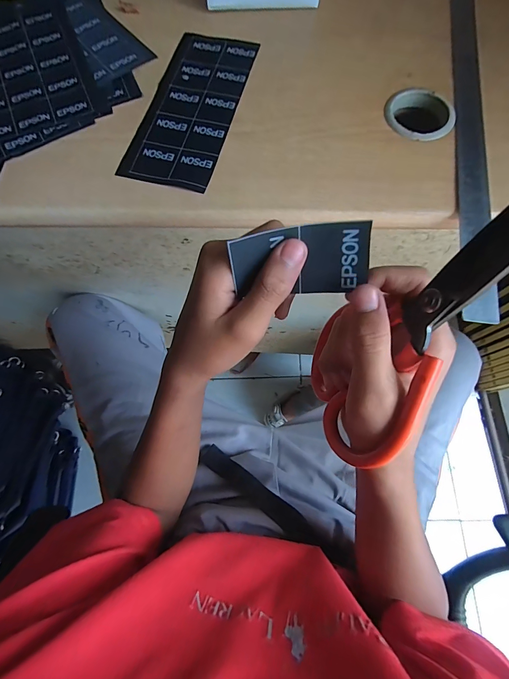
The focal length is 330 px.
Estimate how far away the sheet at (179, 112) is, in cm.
34.4
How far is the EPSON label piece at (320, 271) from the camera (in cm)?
18.2
